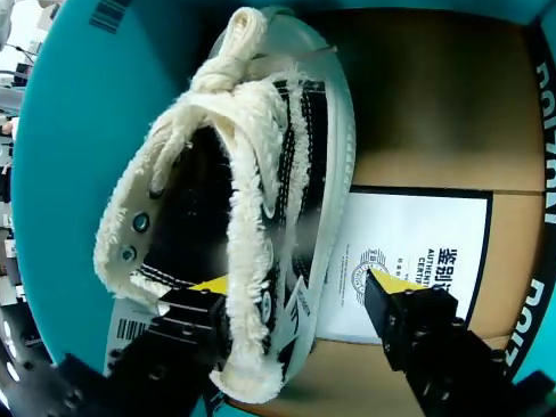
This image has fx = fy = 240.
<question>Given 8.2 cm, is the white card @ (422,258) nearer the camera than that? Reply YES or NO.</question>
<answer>NO</answer>
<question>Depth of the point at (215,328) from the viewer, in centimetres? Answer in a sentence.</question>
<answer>The range from the camera to the point at (215,328) is 6.9 cm.</answer>
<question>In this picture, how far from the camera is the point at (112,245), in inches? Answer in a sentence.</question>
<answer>The z-distance from the camera to the point at (112,245) is 3.5 in.</answer>
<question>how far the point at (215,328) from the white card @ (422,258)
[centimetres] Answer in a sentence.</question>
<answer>distance from the point at (215,328) to the white card @ (422,258) is roughly 12.9 cm</answer>
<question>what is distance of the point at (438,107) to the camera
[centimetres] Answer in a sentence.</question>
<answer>Along the camera's viewing axis, the point at (438,107) is 11.9 cm out.</answer>
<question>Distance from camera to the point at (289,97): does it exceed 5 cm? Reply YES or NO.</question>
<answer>YES</answer>
